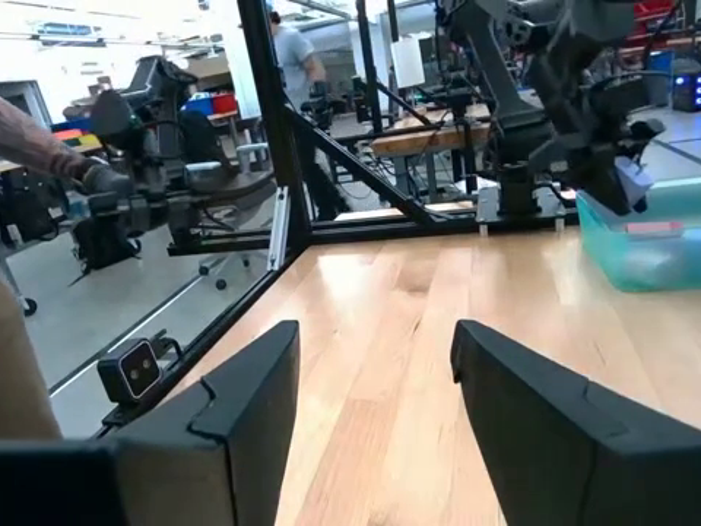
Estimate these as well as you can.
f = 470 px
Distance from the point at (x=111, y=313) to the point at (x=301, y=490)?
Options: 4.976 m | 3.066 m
3.066 m
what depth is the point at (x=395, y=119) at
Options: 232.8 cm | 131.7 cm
232.8 cm
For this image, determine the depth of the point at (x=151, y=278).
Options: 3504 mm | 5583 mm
3504 mm
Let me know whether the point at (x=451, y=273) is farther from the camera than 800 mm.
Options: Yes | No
No
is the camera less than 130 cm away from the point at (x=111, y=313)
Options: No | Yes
No
